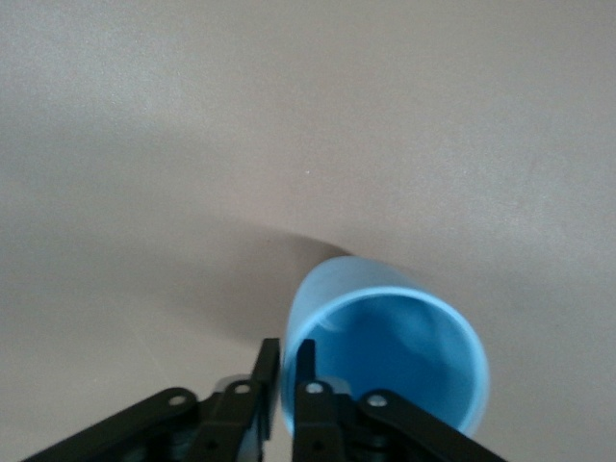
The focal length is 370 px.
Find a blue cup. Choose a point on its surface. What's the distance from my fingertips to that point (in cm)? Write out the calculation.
Where the fingertips would meet: pixel (287, 376), depth ≈ 16.4 cm
Blue cup: pixel (386, 334), depth ≈ 22.2 cm
Ahead = object depth - fingertip depth = 22.2 - 16.4 = 5.8 cm
Right of the fingertips ≈ 5.5 cm
Down from the fingertips ≈ -0.3 cm
Straight-line distance = sqrt(ahead^2 + right^2 + down^2) = sqrt(5.8^2 + 5.5^2 + (-0.3)^2) = 8.0 cm
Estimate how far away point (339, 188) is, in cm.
22.1
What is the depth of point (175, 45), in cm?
20.5
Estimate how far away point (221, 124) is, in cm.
21.3
